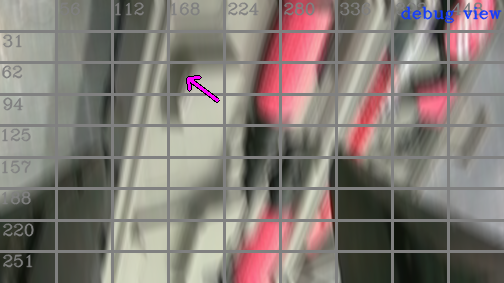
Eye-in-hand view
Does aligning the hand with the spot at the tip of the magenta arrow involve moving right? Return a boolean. False
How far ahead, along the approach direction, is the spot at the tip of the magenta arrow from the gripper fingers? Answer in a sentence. I'd say 5.0 cm.
